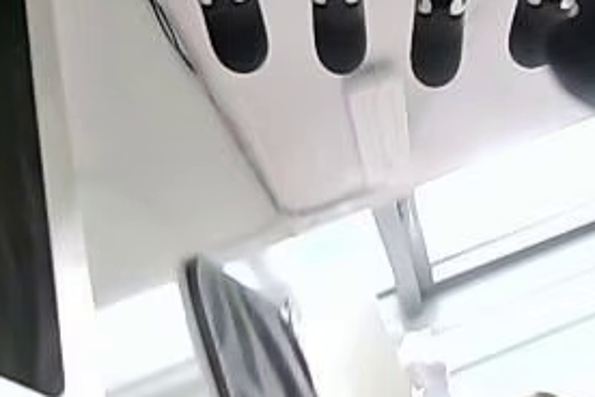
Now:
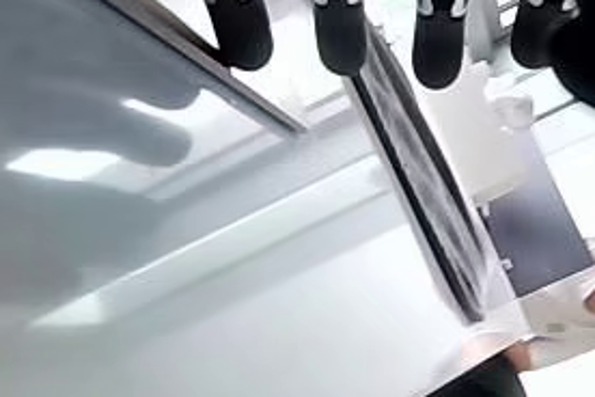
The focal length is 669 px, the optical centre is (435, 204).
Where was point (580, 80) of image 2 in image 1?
on the gripper
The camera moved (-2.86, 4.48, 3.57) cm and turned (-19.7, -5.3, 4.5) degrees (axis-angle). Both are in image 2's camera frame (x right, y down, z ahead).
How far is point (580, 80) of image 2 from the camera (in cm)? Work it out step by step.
Same point in image 1: it moves with the camera, so can't triangulate
Estimated depth: about 6.0 cm
